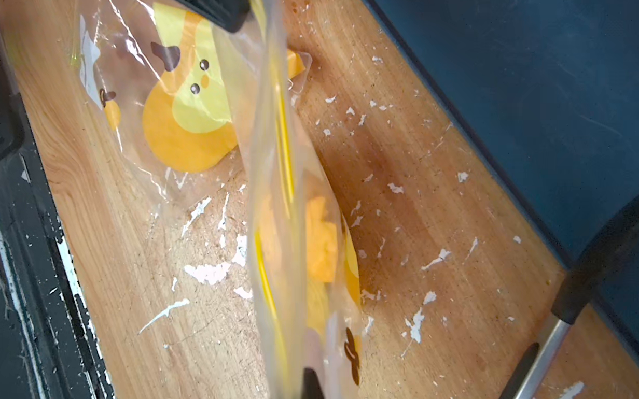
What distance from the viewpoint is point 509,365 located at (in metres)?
0.232

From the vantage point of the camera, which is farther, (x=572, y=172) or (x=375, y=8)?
(x=375, y=8)

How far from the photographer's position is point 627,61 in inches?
9.20

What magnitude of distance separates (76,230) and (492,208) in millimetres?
338

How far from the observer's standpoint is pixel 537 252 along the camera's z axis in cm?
23.6

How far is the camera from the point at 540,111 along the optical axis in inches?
9.46

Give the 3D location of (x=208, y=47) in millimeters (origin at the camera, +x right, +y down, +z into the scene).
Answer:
(-82, -104, 248)

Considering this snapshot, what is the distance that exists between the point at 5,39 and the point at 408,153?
0.420 meters

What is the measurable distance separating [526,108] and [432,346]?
16.1 cm

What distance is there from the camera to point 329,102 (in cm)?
27.1

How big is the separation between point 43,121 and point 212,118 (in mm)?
191

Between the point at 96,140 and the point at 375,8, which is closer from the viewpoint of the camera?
the point at 375,8

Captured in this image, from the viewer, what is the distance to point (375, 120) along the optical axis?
262mm

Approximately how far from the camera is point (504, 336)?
23.4cm

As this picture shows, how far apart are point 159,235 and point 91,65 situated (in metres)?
0.137

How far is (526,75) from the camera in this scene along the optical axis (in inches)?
9.61

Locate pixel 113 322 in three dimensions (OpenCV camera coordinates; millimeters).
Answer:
(-172, 95, 282)

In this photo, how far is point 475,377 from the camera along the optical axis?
234mm

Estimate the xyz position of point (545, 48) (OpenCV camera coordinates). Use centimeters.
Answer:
(15.1, -9.5, 24.3)

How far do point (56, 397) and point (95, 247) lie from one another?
0.122 m

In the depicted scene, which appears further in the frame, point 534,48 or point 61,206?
point 61,206
